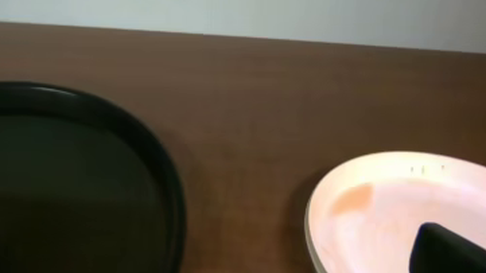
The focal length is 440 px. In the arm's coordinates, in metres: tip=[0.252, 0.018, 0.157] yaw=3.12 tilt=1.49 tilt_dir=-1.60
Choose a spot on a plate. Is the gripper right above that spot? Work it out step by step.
Plate: at (389, 191)
Where the gripper would land: below the image
Error right in the image ≈ 0.154 m
Error up in the image ≈ 0.194 m
Image right, in the arm's axes = (cos(yaw), sin(yaw)) = (cos(3.12), sin(3.12)) = (-1.000, 0.022)
Image up, in the arm's axes = (-sin(yaw), cos(yaw)) = (-0.022, -1.000)
Move = error right × image right + error up × image up = 0.154 × (-1.000, 0.022) + 0.194 × (-0.022, -1.000) = (-0.158, -0.191) m
New position = tip + move = (0.252, 0.018) + (-0.158, -0.191) = (0.094, -0.173) m
Length of the move = √((-0.158)² + (-0.191)²) = 0.248 m
Lined up (within 0.02 m)? 0.248 ≥ 0.02, so no
